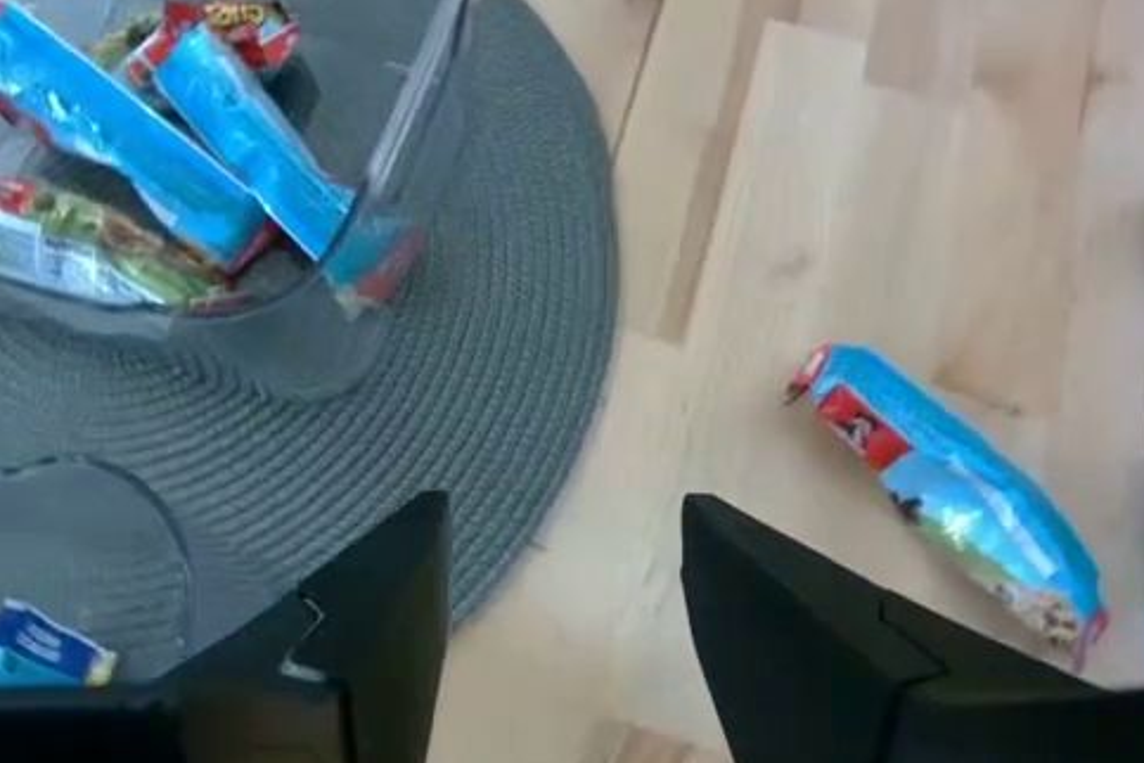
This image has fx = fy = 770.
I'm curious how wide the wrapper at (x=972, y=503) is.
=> 3.5 centimetres
